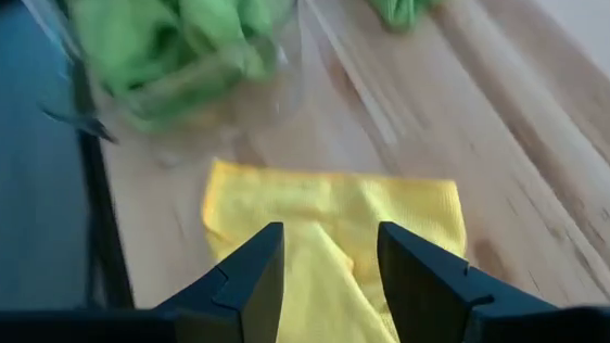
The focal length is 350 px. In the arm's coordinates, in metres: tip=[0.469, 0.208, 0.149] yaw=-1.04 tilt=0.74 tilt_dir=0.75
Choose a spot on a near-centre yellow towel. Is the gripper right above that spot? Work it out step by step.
Near-centre yellow towel: at (328, 225)
Where the gripper would land: (359, 275)
Gap right in the image ≈ -0.021 m
Gap up in the image ≈ 0.037 m
Image right, in the arm's axes = (cos(yaw), sin(yaw)) = (cos(-1.04), sin(-1.04)) = (0.506, -0.862)
Image up, in the arm's axes = (-sin(yaw), cos(yaw)) = (0.862, 0.506)
Move = gap right · image right + gap up · image up = -0.021 · (0.506, -0.862) + 0.037 · (0.862, 0.506) = (0.021, 0.037) m
New position = tip + move = (0.469, 0.208) + (0.021, 0.037) = (0.490, 0.245) m
Distance to move = √(0.021² + 0.037²) = 0.043 m
Lined up (within 0.02 m)? 0.043 ≥ 0.02, so no
